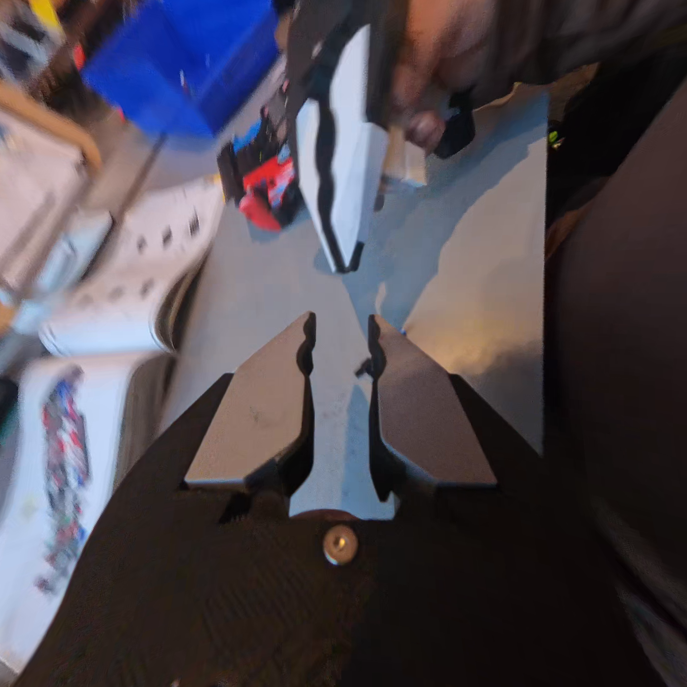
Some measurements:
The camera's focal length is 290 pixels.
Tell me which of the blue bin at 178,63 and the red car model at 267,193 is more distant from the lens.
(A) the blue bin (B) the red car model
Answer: A
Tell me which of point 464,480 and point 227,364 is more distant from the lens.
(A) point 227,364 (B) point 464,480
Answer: A
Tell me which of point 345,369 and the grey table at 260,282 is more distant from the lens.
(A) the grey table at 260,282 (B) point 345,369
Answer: A
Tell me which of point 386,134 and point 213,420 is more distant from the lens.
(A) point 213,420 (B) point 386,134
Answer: B
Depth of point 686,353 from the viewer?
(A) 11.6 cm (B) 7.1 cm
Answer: A
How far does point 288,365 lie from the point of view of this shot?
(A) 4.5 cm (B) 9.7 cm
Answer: B
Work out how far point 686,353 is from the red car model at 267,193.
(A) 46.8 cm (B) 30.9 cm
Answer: B
